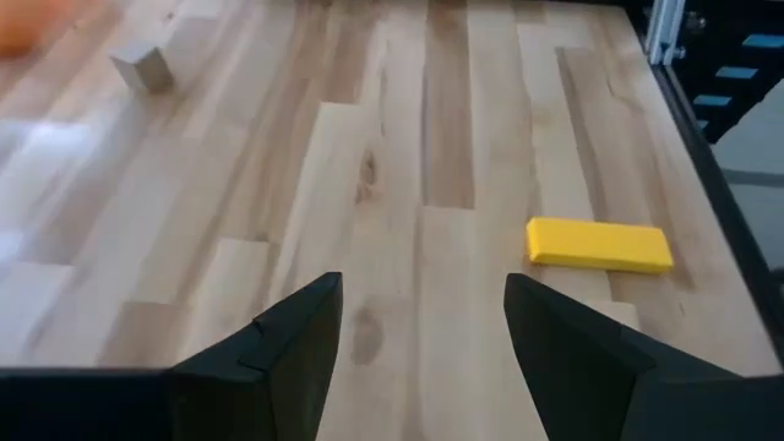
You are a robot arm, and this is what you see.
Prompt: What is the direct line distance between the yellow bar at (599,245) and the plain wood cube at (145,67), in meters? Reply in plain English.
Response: A string stretched from the yellow bar at (599,245) to the plain wood cube at (145,67) would measure 0.384 m.

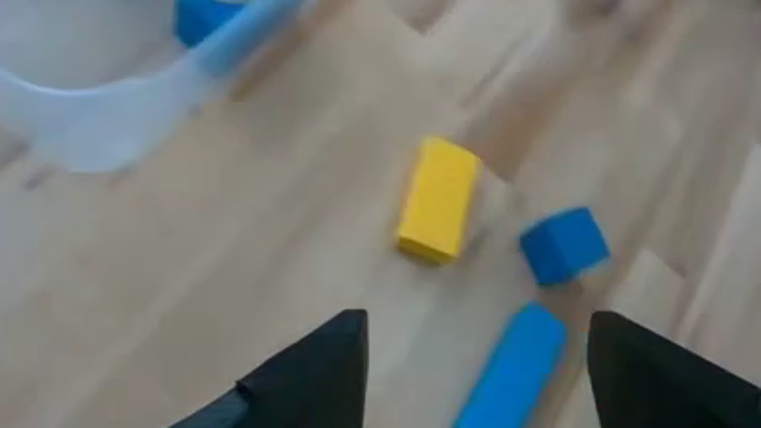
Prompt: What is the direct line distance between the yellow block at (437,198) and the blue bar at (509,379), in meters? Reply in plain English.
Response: A string stretched from the yellow block at (437,198) to the blue bar at (509,379) would measure 0.094 m.

